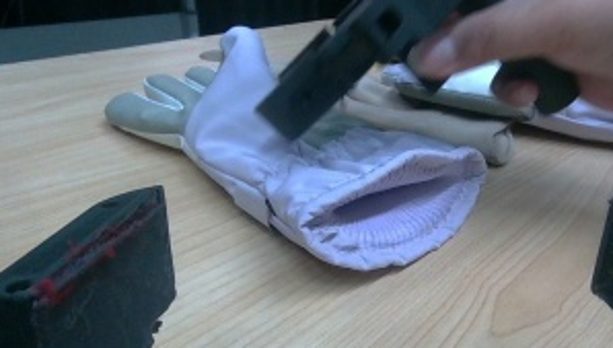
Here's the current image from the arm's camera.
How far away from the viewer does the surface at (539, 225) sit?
0.223 metres
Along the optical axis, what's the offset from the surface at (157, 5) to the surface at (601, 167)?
-0.857 metres
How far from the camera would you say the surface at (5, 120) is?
0.332 metres
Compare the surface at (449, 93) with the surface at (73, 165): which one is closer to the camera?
the surface at (73, 165)
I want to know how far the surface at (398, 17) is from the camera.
0.172 metres
